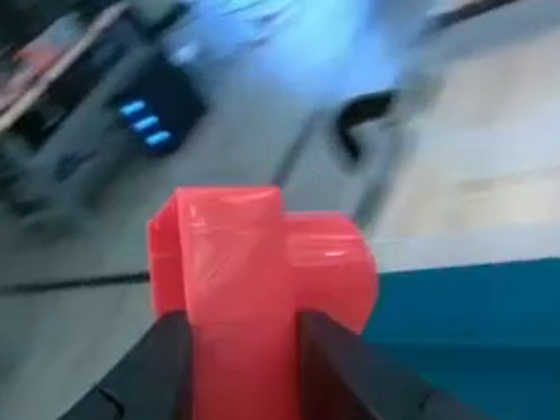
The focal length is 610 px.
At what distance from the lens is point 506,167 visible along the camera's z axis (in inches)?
21.68

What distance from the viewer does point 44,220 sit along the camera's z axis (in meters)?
4.044

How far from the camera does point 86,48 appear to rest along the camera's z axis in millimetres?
3744

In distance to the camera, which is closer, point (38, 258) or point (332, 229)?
point (332, 229)

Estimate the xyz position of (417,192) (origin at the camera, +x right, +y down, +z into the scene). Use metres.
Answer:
(0.126, -0.016, 0.600)

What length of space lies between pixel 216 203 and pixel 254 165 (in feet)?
9.754

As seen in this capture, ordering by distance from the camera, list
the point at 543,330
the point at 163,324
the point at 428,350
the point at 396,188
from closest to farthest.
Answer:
1. the point at 163,324
2. the point at 543,330
3. the point at 428,350
4. the point at 396,188

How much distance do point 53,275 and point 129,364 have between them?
3754 mm

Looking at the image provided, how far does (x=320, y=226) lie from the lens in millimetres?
116

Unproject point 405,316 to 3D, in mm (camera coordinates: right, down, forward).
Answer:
(87, 76, 446)

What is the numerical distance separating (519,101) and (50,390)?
2.493m

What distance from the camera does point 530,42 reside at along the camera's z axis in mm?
670

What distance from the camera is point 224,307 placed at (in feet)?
0.321

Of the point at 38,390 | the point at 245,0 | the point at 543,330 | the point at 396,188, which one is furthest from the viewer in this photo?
the point at 245,0

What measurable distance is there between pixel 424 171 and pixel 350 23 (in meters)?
3.303

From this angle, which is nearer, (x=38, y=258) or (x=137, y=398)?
(x=137, y=398)

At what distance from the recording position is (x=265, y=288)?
0.101 metres

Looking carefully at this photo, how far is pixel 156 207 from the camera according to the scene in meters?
3.397

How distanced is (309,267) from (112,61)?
13.405ft

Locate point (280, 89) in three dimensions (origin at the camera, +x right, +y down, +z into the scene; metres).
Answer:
(-0.008, -0.692, 3.610)

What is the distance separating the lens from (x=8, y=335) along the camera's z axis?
331.5 centimetres

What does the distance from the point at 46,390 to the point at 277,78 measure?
224.3 centimetres

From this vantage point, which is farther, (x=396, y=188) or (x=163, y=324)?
(x=396, y=188)
